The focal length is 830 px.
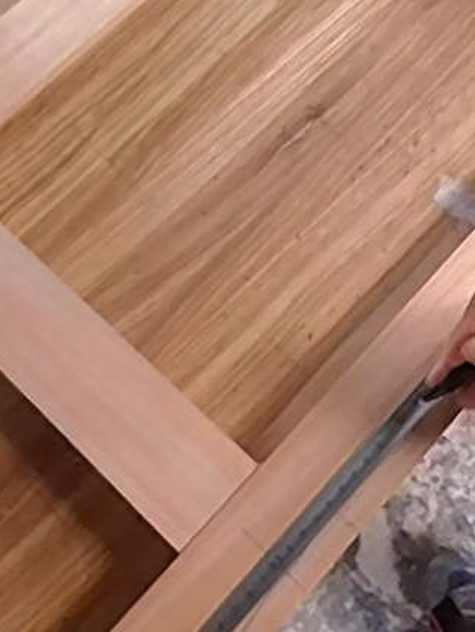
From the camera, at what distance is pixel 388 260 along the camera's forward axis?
1.715 feet

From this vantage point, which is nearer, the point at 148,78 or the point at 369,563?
the point at 148,78

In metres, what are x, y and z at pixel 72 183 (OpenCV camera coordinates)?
(-0.107, -0.086, 0.537)

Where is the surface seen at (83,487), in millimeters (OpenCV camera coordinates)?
(-89, 98, 489)

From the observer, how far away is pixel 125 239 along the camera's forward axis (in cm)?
52.6

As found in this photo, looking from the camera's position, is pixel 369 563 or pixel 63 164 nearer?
pixel 63 164

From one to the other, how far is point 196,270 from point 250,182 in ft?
0.232

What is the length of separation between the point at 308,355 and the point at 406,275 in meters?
0.081

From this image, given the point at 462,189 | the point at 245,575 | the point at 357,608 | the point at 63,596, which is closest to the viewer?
the point at 245,575

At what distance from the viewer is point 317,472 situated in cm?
44.6

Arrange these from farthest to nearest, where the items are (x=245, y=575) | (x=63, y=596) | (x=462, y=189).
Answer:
(x=462, y=189), (x=63, y=596), (x=245, y=575)

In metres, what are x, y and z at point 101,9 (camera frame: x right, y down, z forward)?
(-0.092, -0.206, 0.548)

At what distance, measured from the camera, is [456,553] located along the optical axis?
4.317ft

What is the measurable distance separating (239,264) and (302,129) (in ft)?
0.342

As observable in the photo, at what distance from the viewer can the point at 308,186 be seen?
535 millimetres

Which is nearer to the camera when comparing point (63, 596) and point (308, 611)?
point (63, 596)

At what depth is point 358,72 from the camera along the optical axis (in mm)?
558

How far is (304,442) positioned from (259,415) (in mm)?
42

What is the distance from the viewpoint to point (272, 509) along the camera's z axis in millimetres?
442

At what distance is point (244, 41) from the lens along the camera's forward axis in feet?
1.866

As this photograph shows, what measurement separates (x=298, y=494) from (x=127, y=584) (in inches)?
4.42

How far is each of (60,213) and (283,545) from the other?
0.805ft

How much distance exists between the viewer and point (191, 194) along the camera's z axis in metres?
0.537
